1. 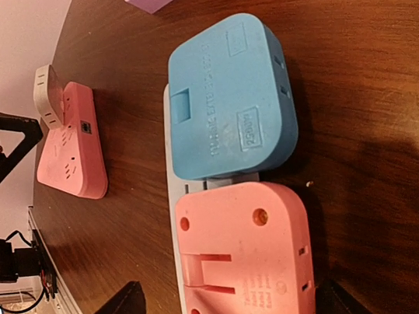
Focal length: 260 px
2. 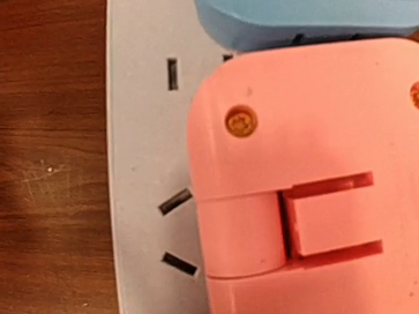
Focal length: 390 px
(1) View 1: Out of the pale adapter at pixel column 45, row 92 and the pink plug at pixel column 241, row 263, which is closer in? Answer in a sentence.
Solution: Between the pale adapter at pixel column 45, row 92 and the pink plug at pixel column 241, row 263, the lens is nearest to the pink plug.
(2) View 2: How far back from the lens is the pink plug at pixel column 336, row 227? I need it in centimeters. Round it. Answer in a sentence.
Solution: Seen from the camera, the pink plug at pixel column 336, row 227 lies at a depth of 6 cm.
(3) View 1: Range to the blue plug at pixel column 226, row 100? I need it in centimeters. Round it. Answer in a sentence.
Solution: The blue plug at pixel column 226, row 100 lies at roughly 10 cm from the camera.
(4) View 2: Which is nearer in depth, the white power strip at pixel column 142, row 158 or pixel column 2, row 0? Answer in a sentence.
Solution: Between the white power strip at pixel column 142, row 158 and pixel column 2, row 0, the lens is nearest to the white power strip at pixel column 142, row 158.
